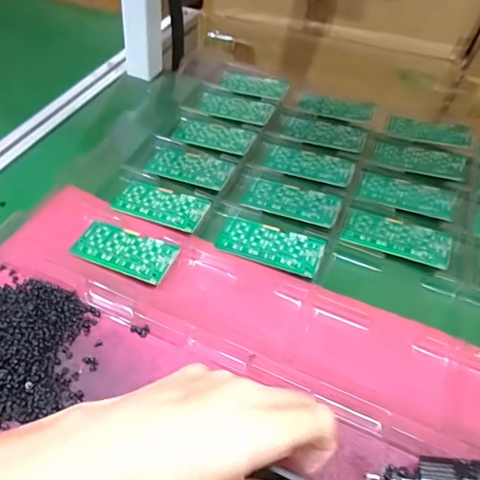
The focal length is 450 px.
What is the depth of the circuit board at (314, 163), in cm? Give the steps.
Opposite edges: (266, 154), (352, 174)
Physical size ~ 10.2 cm
Size in pixels = sqrt((352 - 266)**2 + (174 - 154)**2) = 88 px
Depth = focal length * physical size / size in pixels = 450 * 10.2 / 88 = 52.2 cm
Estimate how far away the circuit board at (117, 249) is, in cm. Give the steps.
Opposite edges: (82, 235), (170, 267)
Physical size ~ 8.8 cm
Size in pixels = sqrt((170 - 82)**2 + (267 - 235)**2) = 94 px
Depth = focal length * physical size / size in pixels = 450 * 8.8 / 94 = 42.1 cm
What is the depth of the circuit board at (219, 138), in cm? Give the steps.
Opposite edges: (176, 127), (251, 144)
Physical size ~ 9.4 cm
Size in pixels = sqrt((251 - 176)**2 + (144 - 127)**2) = 77 px
Depth = focal length * physical size / size in pixels = 450 * 9.4 / 77 = 54.9 cm
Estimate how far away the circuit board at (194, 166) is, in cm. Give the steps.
Opposite edges: (150, 157), (228, 178)
Physical size ~ 9.2 cm
Size in pixels = sqrt((228 - 150)**2 + (178 - 157)**2) = 81 px
Depth = focal length * physical size / size in pixels = 450 * 9.2 / 81 = 51.1 cm
